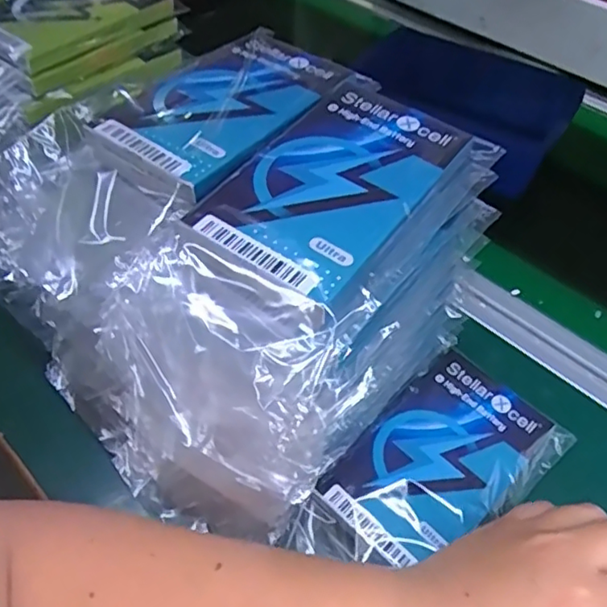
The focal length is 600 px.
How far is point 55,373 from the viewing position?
38.3cm

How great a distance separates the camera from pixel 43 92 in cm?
40.0

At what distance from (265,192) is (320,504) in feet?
0.57

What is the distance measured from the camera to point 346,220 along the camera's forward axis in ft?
0.84

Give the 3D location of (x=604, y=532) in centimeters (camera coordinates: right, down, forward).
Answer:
(13.3, 10.1, 26.6)

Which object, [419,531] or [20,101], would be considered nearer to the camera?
[419,531]

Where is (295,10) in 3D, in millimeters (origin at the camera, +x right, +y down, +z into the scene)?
(-11, -418, 852)

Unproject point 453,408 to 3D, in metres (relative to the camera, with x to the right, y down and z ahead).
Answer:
(0.091, 0.063, 0.363)

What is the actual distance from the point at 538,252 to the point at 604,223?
86mm

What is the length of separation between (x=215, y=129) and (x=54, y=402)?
36.1 cm

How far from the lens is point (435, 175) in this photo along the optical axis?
277mm

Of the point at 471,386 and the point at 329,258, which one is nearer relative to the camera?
the point at 329,258

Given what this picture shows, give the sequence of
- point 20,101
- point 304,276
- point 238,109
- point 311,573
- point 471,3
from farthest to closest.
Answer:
point 20,101, point 471,3, point 238,109, point 311,573, point 304,276

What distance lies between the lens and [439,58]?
22.91 inches

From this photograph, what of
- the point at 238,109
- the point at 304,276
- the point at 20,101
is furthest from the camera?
the point at 20,101

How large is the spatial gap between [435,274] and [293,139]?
0.10 metres

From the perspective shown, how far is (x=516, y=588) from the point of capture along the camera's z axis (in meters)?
0.25

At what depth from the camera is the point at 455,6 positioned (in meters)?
0.36

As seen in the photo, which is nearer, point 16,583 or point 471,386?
point 16,583

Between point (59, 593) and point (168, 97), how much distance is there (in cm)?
24.1

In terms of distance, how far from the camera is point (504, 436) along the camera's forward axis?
0.36 metres

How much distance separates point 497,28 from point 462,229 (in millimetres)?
132

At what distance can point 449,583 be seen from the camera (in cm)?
25.9
